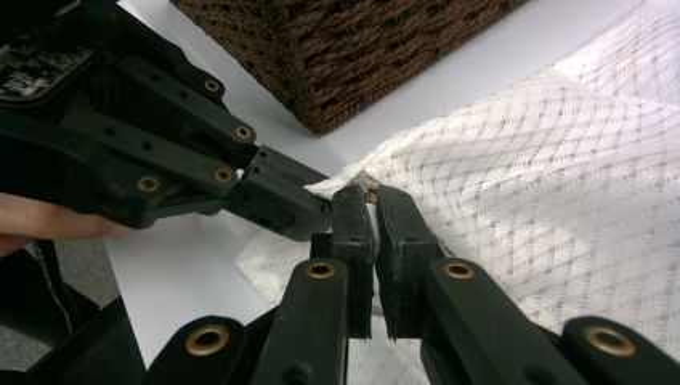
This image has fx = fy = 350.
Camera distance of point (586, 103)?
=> It's roughly 16.1 cm from the lens.
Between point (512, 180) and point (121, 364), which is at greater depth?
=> It would be point (121, 364).
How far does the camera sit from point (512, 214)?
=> 13.9 cm from the camera.
